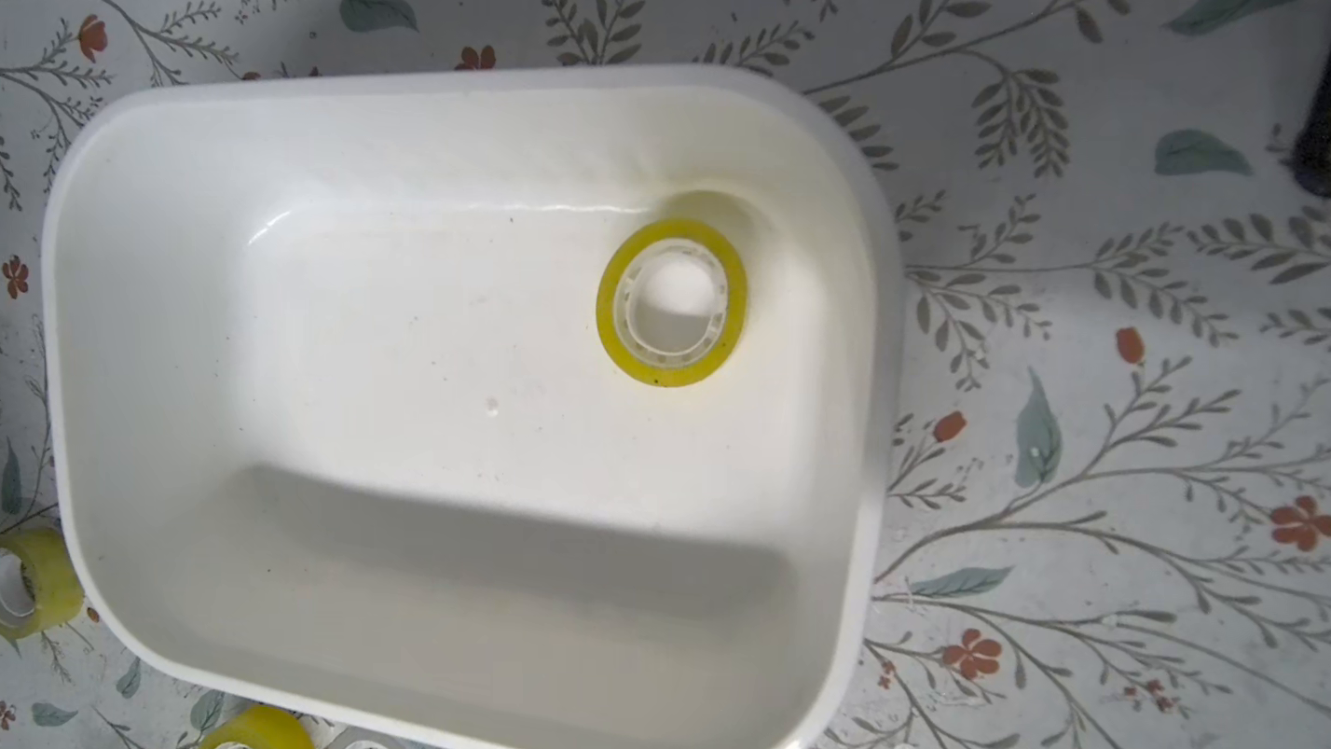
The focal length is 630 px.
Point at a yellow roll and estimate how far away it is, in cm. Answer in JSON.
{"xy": [23, 579], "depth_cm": 30.1}
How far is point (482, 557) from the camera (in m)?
0.235
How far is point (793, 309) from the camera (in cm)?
19.8
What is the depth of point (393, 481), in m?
0.241
